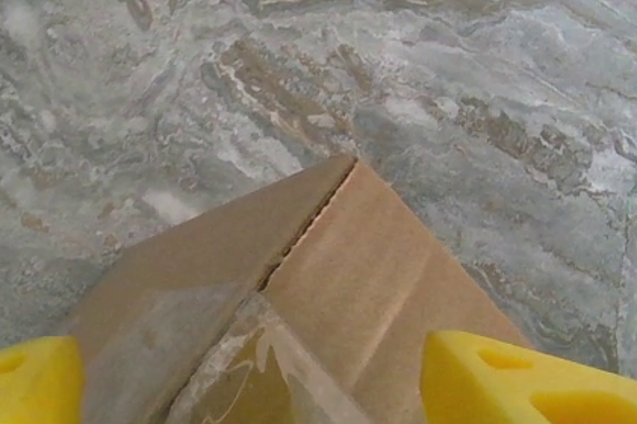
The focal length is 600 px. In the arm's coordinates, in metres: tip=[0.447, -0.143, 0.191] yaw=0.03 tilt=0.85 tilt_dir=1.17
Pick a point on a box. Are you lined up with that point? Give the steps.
Box: at (251, 339)
Spot straight below the gripper: (219, 363)
Offset right in the image ≈ 0.006 m
Offset up in the image ≈ 0.004 m
Image right, in the arm's axes = (cos(yaw), sin(yaw)) = (cos(0.03), sin(0.03)) = (1.000, 0.030)
Image up, in the arm's axes = (-sin(yaw), cos(yaw)) = (-0.030, 1.000)
Move = offset right × image right + offset up × image up = 0.006 × (1.000, 0.030) + 0.004 × (-0.030, 1.000) = (0.006, 0.004) m
Goal = tip + move = (0.447, -0.143) + (0.006, 0.004) = (0.453, -0.139) m
Length of the move = √(0.006² + 0.004²) = 0.007 m
Lined up (within 0.02 m)? 0.007 < 0.02, so yes
